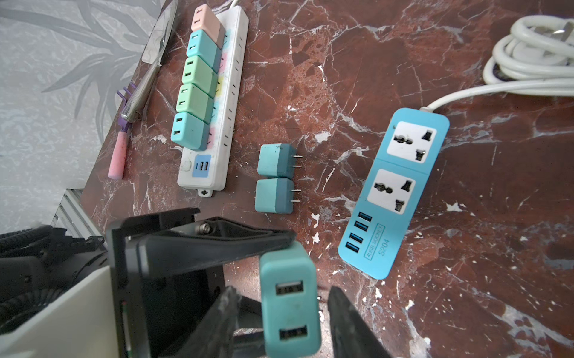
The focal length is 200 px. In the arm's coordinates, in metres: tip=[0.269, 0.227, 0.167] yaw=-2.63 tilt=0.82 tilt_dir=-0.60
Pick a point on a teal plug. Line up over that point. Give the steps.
Teal plug: pixel (290, 297)
Going straight down, the gripper lands at: (281, 295)
Gap right in the picture ≈ 0.007 m
Gap up in the picture ≈ 0.000 m
Picture right, in the arm's axes = (cos(yaw), sin(yaw)) = (cos(-2.63), sin(-2.63)) = (-0.872, -0.490)
Picture up, in the arm's axes = (-sin(yaw), cos(yaw)) = (0.490, -0.872)
Move = gap right × picture right + gap up × picture up = 0.007 × (-0.872, -0.490) + 0.000 × (0.490, -0.872) = (-0.006, -0.003) m
Target = tip + move = (0.269, 0.227) + (-0.006, -0.003) = (0.263, 0.224) m
Distance to move = √((-0.006)² + (-0.003)²) = 0.007 m
Lined up already (within 0.02 m)? 0.007 < 0.02, so yes
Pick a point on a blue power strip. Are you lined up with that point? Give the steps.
Blue power strip: pixel (394, 192)
Going straight down, the gripper lands at: (281, 295)
Gap right in the picture ≈ 0.062 m
Gap up in the picture ≈ 0.064 m
Picture right, in the arm's axes = (cos(yaw), sin(yaw)) = (cos(-2.63), sin(-2.63)) = (-0.872, -0.490)
Picture up, in the arm's axes = (-sin(yaw), cos(yaw)) = (0.490, -0.872)
Move = gap right × picture right + gap up × picture up = 0.062 × (-0.872, -0.490) + 0.064 × (0.490, -0.872) = (-0.023, -0.086) m
Target = tip + move = (0.269, 0.227) + (-0.023, -0.086) = (0.246, 0.141) m
Distance to move = √((-0.023)² + (-0.086)²) = 0.089 m
Lined up (within 0.02 m)? 0.089 ≥ 0.02, so no
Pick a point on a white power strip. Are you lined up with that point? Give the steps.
White power strip: pixel (231, 93)
Going straight down, the gripper lands at: (281, 295)
Gap right in the picture ≈ -0.152 m
Gap up in the picture ≈ 0.237 m
Picture right, in the arm's axes = (cos(yaw), sin(yaw)) = (cos(-2.63), sin(-2.63)) = (-0.872, -0.490)
Picture up, in the arm's axes = (-sin(yaw), cos(yaw)) = (0.490, -0.872)
Move = gap right × picture right + gap up × picture up = -0.152 × (-0.872, -0.490) + 0.237 × (0.490, -0.872) = (0.249, -0.132) m
Target = tip + move = (0.269, 0.227) + (0.249, -0.132) = (0.518, 0.095) m
Distance to move = √(0.249² + (-0.132)²) = 0.282 m
Lined up (within 0.02 m)? 0.282 ≥ 0.02, so no
